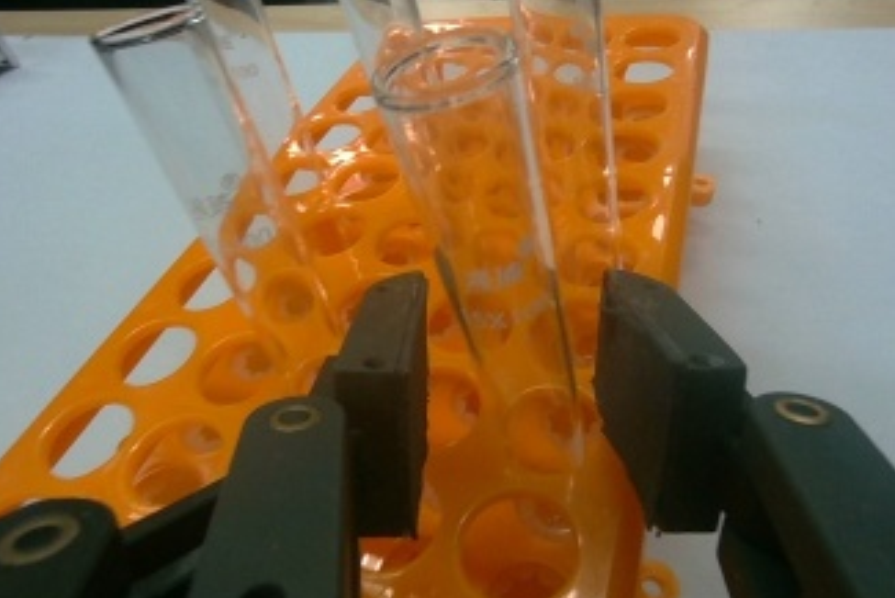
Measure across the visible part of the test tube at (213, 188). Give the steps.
Actual span ≈ 1.5 cm
Opposite edges: (184, 203), (268, 161)
Span in pixels = sqrt((268 - 184)^2 + (203 - 161)^2) = 94 px
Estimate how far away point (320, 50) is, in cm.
36.2
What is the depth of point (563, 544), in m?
0.10
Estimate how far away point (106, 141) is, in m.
0.32
